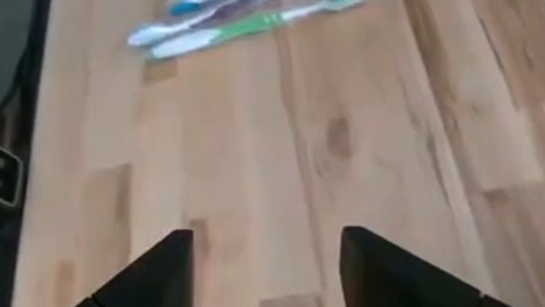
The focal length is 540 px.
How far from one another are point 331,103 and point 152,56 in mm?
164

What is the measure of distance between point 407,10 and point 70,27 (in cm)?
30.9

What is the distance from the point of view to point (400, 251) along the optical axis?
0.092 metres

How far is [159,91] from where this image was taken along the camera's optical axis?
0.430 m

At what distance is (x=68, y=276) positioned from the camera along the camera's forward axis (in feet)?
1.213

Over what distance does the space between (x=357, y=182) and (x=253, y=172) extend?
71 mm

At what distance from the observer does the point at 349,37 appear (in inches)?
15.96

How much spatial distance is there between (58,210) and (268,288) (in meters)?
0.181

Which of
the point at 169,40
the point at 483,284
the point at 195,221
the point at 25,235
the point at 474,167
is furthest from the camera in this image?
the point at 169,40

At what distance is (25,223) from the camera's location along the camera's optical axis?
15.82 inches

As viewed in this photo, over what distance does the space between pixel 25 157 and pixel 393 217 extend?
302mm

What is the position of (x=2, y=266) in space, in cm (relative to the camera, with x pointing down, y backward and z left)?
(8.6, -38.8, 20.6)

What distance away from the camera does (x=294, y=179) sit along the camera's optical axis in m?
0.362

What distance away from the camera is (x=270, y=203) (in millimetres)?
358

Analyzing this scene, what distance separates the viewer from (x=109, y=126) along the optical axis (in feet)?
1.397

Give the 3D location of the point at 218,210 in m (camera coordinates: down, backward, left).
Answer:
(0.039, -0.365, 0.037)

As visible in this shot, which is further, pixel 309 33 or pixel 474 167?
pixel 309 33

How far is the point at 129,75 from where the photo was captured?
17.57 inches

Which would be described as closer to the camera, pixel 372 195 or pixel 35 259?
pixel 372 195

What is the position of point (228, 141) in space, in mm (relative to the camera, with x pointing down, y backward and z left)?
(-9, -390, 33)

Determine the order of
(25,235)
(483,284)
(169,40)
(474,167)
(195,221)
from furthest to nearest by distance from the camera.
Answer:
1. (169,40)
2. (25,235)
3. (195,221)
4. (474,167)
5. (483,284)

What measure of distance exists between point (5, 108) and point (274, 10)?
0.249 metres

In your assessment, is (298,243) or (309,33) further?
(309,33)
